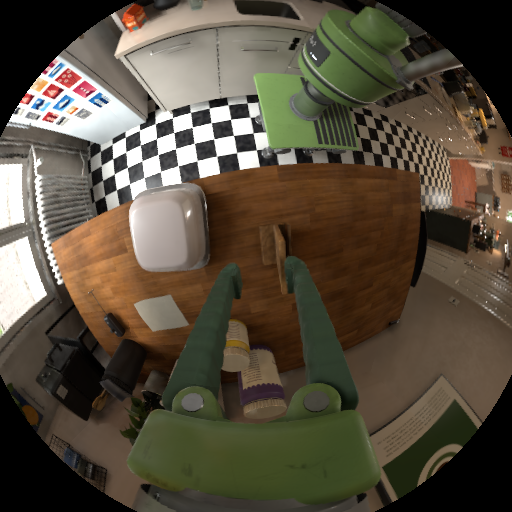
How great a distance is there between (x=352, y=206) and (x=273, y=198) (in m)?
0.24

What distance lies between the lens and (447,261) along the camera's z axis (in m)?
0.99

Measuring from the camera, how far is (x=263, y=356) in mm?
477

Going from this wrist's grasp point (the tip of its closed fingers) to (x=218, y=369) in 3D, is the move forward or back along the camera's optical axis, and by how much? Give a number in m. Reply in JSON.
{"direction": "back", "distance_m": 0.146}

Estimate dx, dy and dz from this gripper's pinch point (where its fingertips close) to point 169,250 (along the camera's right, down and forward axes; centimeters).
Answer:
(-18.4, -3.7, 7.9)

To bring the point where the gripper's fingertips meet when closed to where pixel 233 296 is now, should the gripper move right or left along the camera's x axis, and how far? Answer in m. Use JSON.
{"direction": "left", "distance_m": 0.036}

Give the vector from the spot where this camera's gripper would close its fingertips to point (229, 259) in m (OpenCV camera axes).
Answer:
(-0.076, -0.017, 0.190)

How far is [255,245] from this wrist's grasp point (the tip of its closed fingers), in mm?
195

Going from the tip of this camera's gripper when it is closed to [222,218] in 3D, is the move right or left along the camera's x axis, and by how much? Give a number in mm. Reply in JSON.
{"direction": "left", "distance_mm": 88}

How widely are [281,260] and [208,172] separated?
117.8 cm

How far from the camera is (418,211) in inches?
18.48

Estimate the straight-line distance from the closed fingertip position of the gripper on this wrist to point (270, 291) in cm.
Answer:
25.0

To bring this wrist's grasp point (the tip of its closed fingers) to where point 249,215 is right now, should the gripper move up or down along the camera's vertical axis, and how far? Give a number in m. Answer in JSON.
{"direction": "up", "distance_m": 0.122}

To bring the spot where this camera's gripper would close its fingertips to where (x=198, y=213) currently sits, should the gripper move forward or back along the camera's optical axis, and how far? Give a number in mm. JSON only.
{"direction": "forward", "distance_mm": 108}

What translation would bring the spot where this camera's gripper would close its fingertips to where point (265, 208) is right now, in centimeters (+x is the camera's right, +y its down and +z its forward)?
(1.3, -13.9, 16.2)

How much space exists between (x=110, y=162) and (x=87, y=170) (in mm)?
324

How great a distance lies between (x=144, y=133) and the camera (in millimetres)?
945

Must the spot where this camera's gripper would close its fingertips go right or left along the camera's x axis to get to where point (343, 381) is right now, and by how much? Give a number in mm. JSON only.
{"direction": "right", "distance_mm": 25}

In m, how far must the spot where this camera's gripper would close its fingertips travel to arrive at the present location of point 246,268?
0.21

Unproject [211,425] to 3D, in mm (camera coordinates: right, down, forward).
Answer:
(-13, 49, 30)
